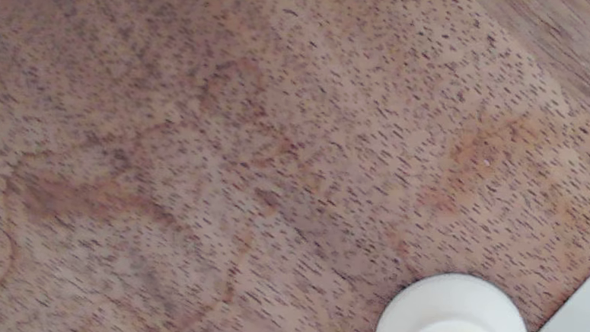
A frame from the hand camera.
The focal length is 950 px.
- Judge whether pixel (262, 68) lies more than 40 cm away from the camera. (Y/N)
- N
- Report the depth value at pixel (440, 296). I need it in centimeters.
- 14.6 cm
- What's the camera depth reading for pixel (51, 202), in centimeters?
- 16.1 cm
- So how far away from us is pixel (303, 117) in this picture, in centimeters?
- 15.1 cm
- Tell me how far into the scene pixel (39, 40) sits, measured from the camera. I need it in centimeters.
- 15.5 cm
